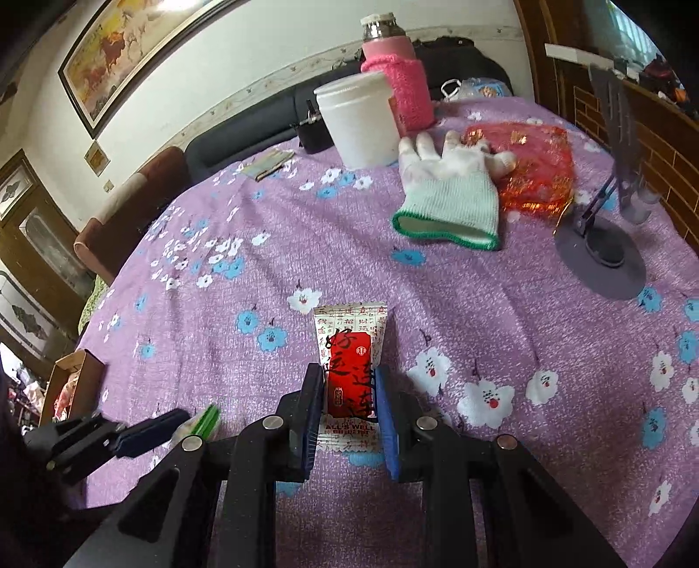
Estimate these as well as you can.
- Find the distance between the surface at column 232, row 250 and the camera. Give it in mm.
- 267 mm
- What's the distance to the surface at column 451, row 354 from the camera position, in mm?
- 118 mm
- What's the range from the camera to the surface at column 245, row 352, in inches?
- 7.1 in
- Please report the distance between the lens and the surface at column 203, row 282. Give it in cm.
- 25.2 cm
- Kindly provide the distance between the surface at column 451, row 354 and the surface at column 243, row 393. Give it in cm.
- 12.8 cm
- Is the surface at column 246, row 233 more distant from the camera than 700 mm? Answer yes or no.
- no
